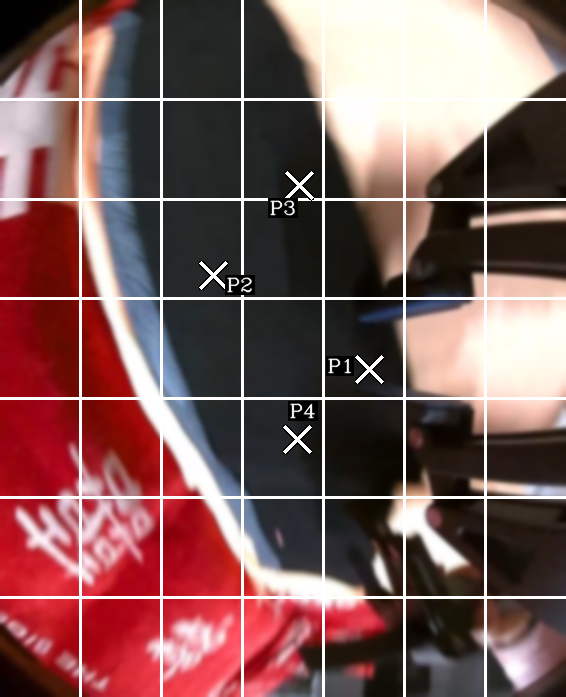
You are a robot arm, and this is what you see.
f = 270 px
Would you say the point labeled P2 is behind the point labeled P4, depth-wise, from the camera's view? Nope.
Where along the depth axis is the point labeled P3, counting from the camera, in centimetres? 13 centimeters.
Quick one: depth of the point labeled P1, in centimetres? 18 centimeters.
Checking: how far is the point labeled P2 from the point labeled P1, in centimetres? 12 centimeters.
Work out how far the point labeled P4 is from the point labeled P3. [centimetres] 19 centimeters.
